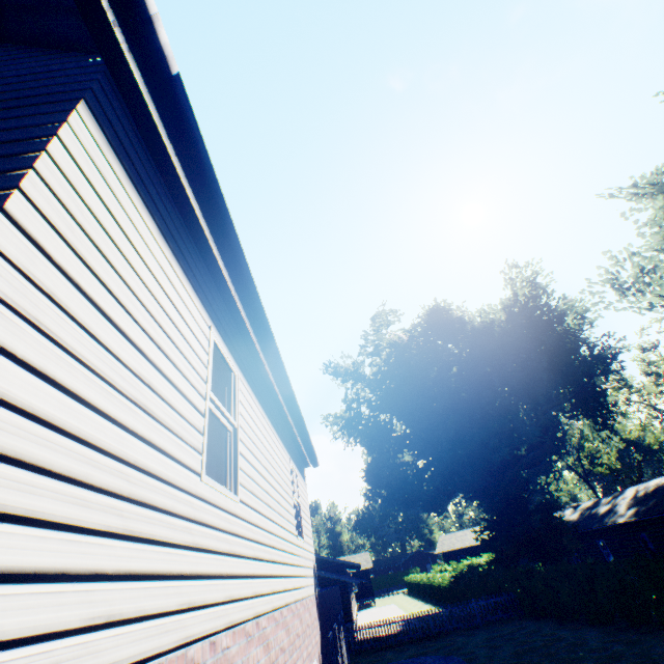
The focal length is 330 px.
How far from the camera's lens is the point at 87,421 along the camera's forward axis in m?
1.54

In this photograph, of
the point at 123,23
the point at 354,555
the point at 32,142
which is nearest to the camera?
the point at 32,142

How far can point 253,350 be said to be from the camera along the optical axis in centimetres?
522

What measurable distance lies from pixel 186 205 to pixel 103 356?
1.99 metres

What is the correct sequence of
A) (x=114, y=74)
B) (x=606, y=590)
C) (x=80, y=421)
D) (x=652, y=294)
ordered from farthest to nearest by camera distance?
1. (x=652, y=294)
2. (x=606, y=590)
3. (x=114, y=74)
4. (x=80, y=421)

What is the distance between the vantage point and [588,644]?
13156 millimetres

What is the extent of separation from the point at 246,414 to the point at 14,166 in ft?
11.4

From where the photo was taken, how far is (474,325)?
33.3 metres

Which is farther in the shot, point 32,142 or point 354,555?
point 354,555

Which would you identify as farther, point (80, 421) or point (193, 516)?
point (193, 516)

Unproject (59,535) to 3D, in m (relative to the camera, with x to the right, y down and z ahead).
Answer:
(-1.05, 0.79, 1.29)

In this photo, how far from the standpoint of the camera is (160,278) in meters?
2.57

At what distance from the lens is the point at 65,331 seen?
1505 millimetres

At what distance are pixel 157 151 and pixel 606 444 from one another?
1702 inches

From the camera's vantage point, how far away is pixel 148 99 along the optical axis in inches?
101

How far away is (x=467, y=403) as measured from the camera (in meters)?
31.7

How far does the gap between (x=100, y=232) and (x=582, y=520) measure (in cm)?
4073

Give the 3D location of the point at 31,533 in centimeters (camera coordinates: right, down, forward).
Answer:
(-106, 71, 117)

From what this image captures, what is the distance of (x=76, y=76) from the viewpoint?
7.39 ft

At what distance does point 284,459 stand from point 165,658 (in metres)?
5.20

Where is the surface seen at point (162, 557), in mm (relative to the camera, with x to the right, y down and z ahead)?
(-990, 1317, 1938)

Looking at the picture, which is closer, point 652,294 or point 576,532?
point 652,294

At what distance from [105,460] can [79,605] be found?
1.83ft
